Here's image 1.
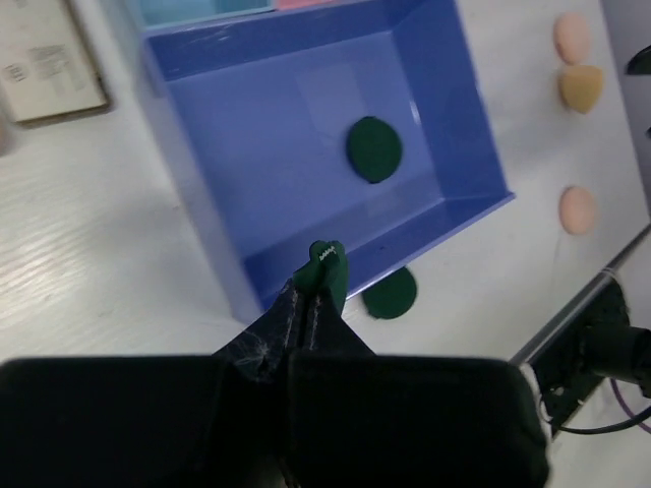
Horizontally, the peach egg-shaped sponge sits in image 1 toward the right.
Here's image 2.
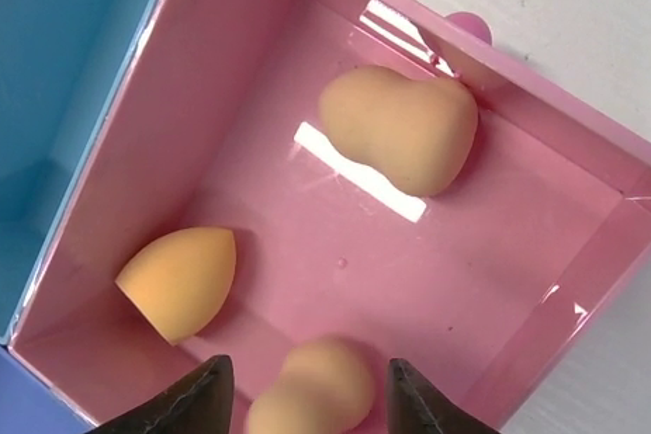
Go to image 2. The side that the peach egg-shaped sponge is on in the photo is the left.
